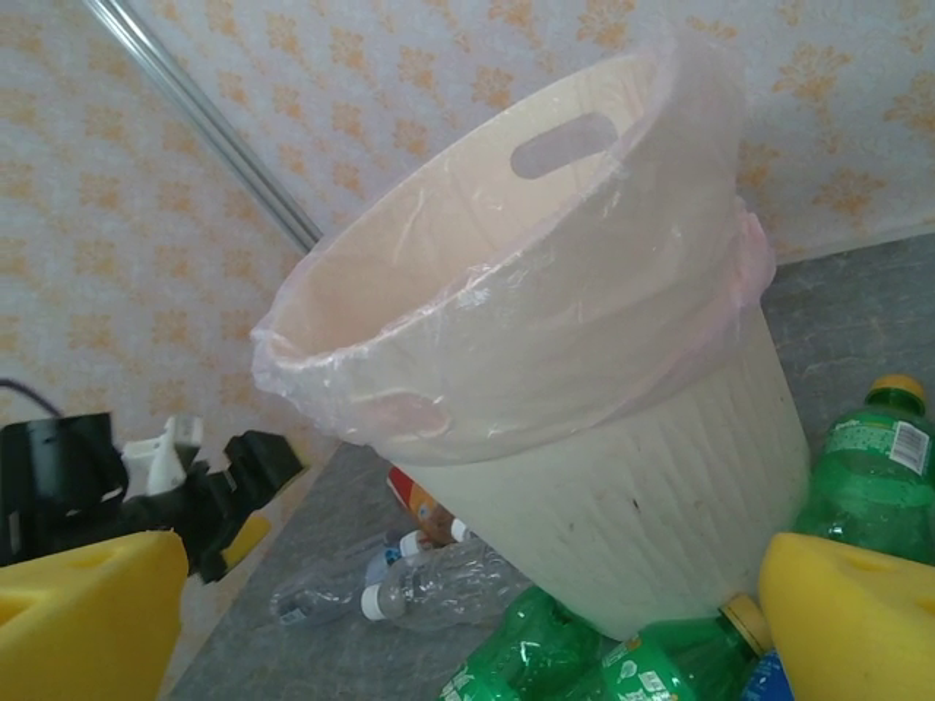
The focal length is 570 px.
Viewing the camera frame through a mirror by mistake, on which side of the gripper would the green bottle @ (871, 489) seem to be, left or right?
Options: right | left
left
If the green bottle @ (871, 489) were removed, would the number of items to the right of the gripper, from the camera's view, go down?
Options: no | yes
yes
